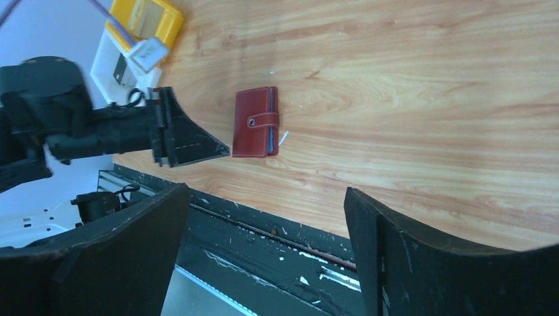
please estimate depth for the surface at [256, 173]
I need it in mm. 440 mm.
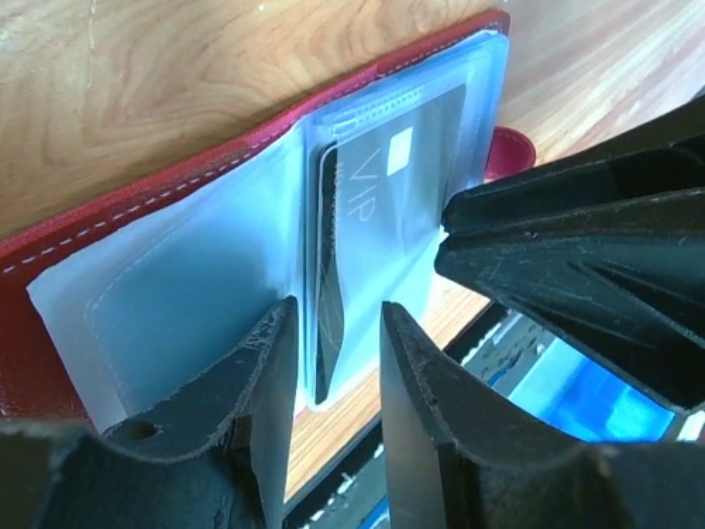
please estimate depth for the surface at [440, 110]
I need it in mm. 165 mm.
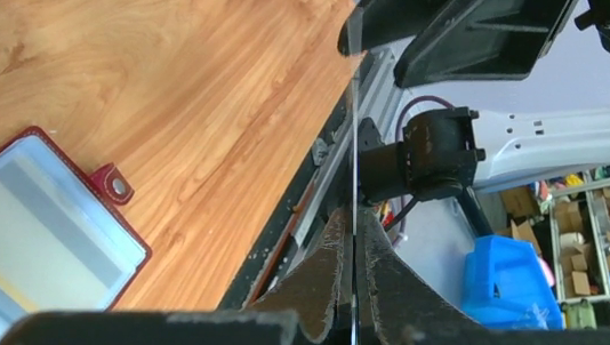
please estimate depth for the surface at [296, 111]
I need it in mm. 518 mm.
